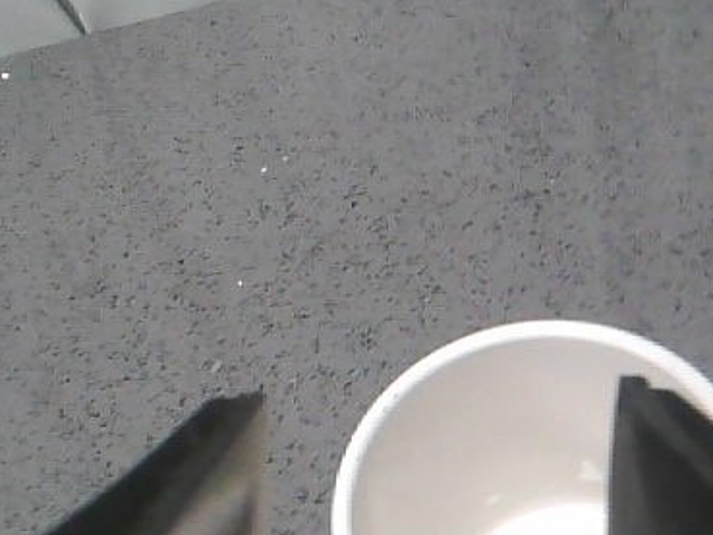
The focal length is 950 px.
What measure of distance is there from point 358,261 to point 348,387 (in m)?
0.065

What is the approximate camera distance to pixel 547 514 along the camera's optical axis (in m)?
0.288

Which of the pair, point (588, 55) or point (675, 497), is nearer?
point (675, 497)

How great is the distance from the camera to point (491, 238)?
387mm

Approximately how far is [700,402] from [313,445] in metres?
0.162

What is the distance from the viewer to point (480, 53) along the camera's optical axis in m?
0.482

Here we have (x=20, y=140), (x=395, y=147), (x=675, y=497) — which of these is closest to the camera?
(x=675, y=497)

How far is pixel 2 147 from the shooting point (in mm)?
533

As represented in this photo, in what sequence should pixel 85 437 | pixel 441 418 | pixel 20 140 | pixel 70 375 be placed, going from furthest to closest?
pixel 20 140 → pixel 70 375 → pixel 85 437 → pixel 441 418

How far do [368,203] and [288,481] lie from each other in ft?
0.456

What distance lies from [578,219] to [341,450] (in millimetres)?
135

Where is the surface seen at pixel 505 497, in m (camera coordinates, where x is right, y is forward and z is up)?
(0.044, 0.282, -0.068)

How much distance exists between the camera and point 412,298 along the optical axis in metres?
0.376

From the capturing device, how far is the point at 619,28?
0.466m

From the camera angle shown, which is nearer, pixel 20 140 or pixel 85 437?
pixel 85 437

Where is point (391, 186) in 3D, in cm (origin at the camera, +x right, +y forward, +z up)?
(1.6, 42.7, 3.7)

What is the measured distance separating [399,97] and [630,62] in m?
0.115

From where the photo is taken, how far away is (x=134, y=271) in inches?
17.02

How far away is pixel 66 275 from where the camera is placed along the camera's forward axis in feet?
1.456

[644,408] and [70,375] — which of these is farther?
[70,375]

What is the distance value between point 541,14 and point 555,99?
0.075 meters

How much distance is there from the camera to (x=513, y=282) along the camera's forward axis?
368mm

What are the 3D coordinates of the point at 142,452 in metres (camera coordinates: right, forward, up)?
(-0.078, 0.360, -0.068)
